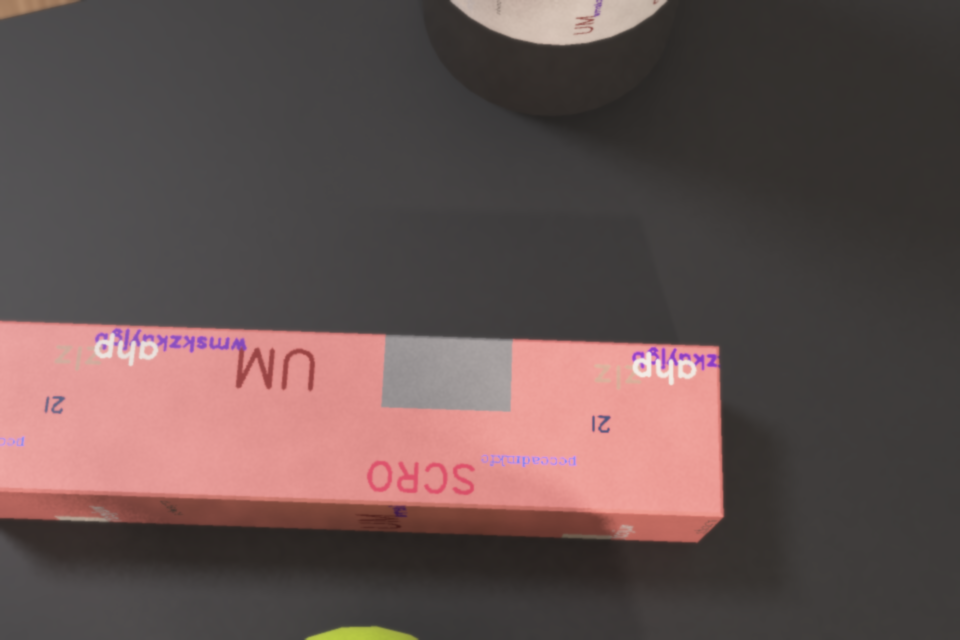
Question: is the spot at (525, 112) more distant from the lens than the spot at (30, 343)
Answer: yep

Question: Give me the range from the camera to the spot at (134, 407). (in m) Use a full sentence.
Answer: From the viewpoint of this photo, the spot at (134, 407) is 0.314 metres away.

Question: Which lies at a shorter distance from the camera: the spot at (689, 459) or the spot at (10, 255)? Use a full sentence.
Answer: Between the spot at (689, 459) and the spot at (10, 255), the one more in the foreground is the spot at (689, 459).

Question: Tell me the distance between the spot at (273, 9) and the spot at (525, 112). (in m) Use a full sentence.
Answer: The Euclidean distance from the spot at (273, 9) to the spot at (525, 112) measures 0.083 metres.

